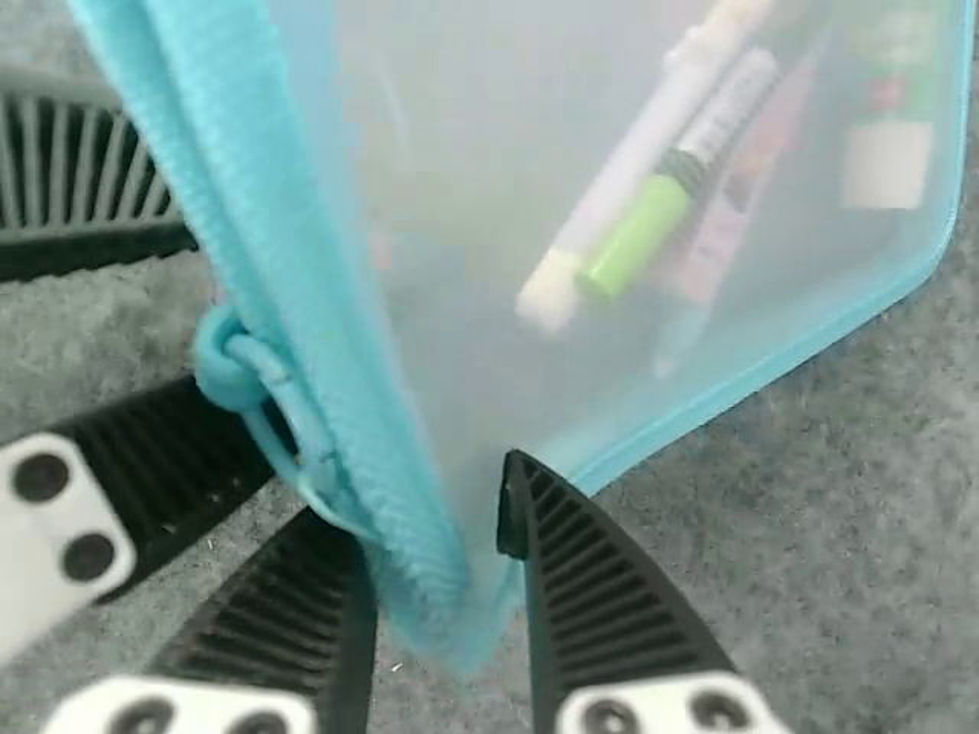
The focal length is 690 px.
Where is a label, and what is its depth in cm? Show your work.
Position in the image: (745, 84)
Endpoints: (716, 95), (745, 116)
Size in pixels = √((745 - 716)² + (116 - 95)²) = 36 px
Physical size ≈ 1.0 cm
Depth = focal length × physical size / size in pixels = 690 × 1.0 / 36 = 19.2 cm
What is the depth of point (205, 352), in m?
0.093
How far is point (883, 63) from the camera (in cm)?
20.0
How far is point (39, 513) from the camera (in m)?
0.084
